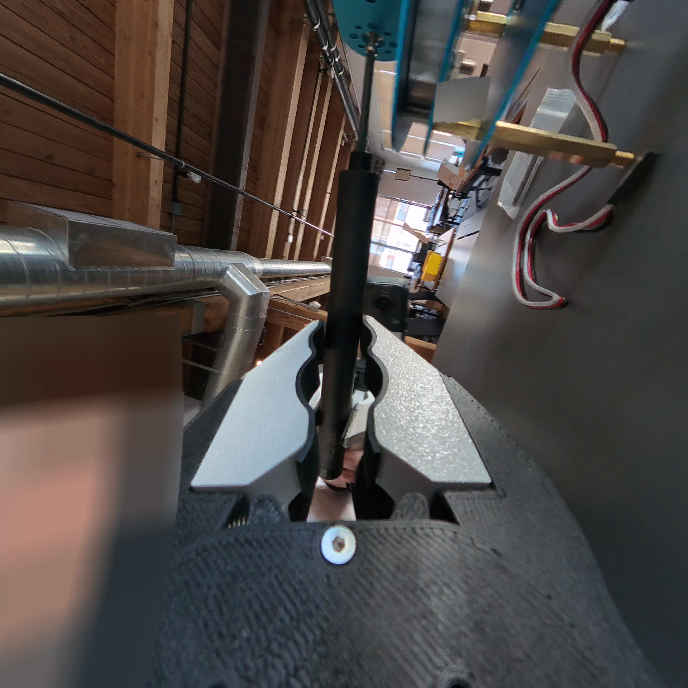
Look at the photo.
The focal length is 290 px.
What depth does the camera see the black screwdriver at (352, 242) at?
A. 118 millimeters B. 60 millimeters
A
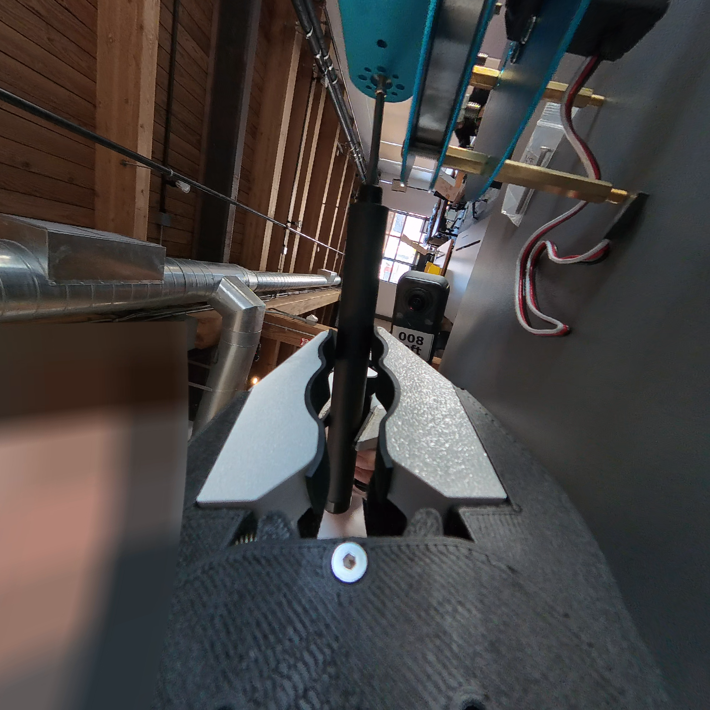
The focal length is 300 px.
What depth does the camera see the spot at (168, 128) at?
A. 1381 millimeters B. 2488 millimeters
B
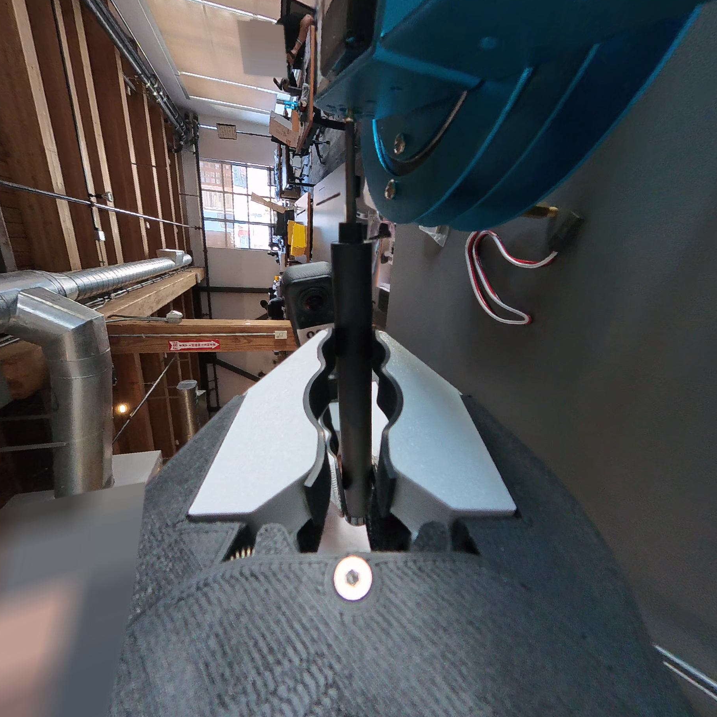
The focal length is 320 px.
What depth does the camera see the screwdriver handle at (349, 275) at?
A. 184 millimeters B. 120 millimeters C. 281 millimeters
B
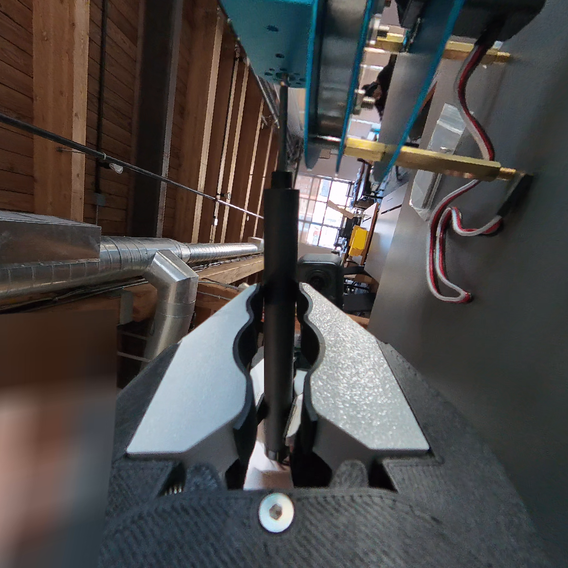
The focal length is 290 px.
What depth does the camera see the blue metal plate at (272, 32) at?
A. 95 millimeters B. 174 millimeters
A
